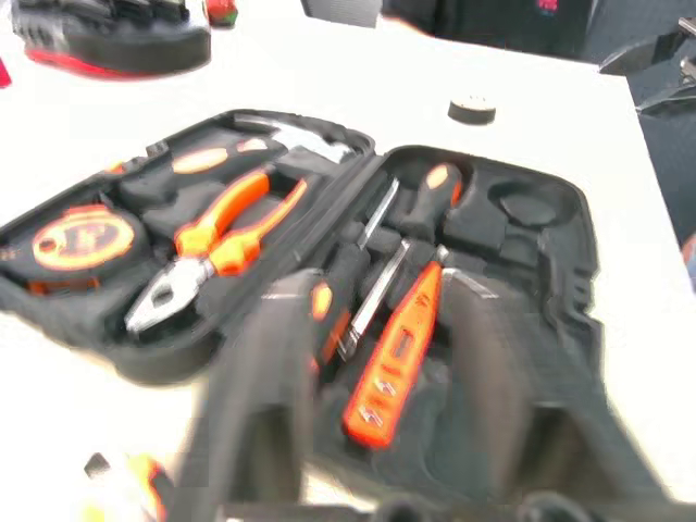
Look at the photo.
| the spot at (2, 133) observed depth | 37.4 centimetres. |
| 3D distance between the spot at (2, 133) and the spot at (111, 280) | 28.8 centimetres. |
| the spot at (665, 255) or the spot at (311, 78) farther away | The spot at (311, 78). |
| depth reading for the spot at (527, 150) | 40.0 centimetres. |
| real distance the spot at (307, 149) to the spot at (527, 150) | 21.6 centimetres. |
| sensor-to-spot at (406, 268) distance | 22.2 centimetres. |
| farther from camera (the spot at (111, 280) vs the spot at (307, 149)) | The spot at (307, 149). |
